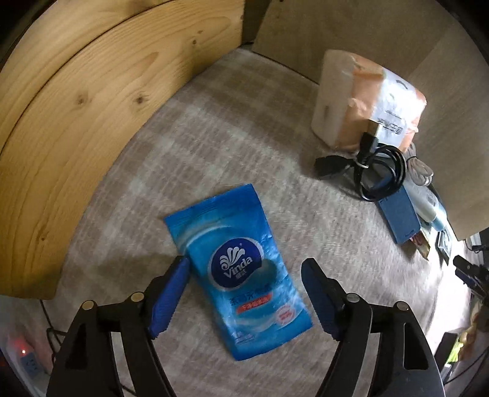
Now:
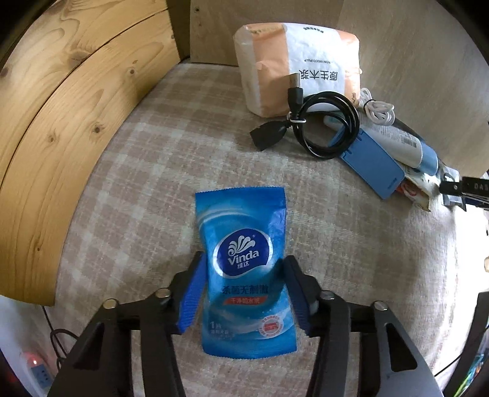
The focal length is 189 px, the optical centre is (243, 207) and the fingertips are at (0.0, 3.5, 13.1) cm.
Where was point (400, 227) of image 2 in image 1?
[404, 268]
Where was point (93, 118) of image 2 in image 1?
[139, 85]
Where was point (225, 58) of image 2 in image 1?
[292, 62]
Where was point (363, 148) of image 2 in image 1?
[397, 198]
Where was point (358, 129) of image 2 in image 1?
[401, 186]
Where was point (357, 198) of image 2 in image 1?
[381, 240]
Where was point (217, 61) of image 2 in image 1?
[282, 61]
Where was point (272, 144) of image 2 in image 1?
[331, 177]
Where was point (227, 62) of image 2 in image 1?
[293, 67]
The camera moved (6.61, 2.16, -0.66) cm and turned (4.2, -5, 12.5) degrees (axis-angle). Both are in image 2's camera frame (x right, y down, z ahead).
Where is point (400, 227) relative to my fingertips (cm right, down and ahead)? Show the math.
Same point in image 1: (404, 268)
Lens distortion: too large to triangulate
Estimated depth ≈ 15.3 cm
Right of the camera ≈ 17.4 cm
Down from the camera ≈ 2.2 cm
Offset = (right, down, depth) − fingertips = (17.4, 2.2, 15.3) − (0.0, 3.5, 13.1) = (17.4, -1.3, 2.2) cm
Between the fingers? no
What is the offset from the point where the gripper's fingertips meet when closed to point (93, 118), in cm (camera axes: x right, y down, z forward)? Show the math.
Same point in image 1: (139, 85)
Lens distortion: too large to triangulate
Estimated depth ≈ 14.7 cm
Right of the camera ≈ -17.2 cm
Down from the camera ≈ -10.2 cm
Offset = (right, down, depth) − fingertips = (-17.2, -10.2, 14.7) − (0.0, 3.5, 13.1) = (-17.2, -13.7, 1.6) cm
Between the fingers? no
